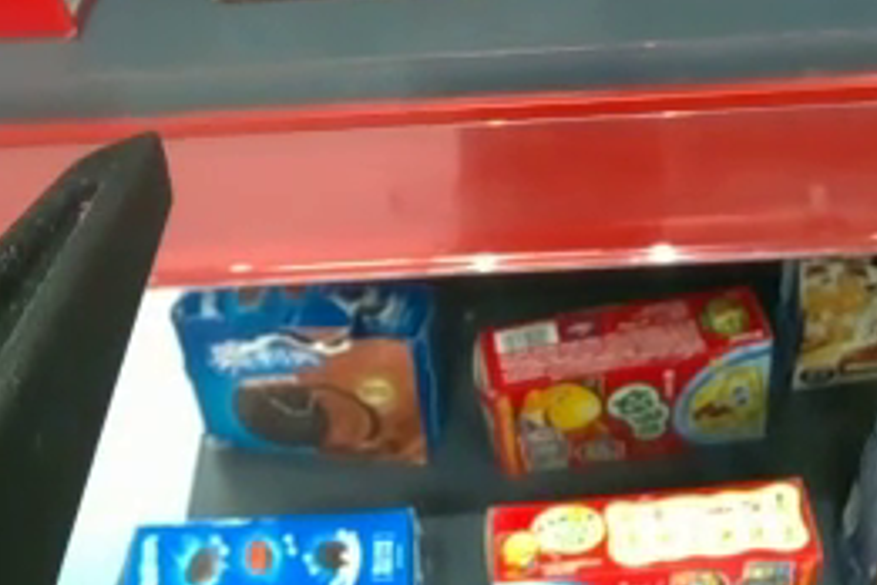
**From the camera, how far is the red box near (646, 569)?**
Somewhere near 45.7 cm.

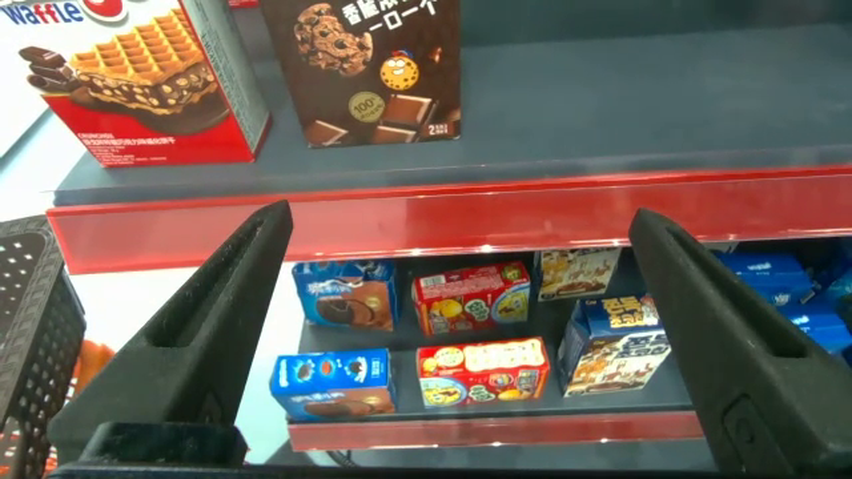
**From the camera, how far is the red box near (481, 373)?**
Somewhere near 45.9 cm.

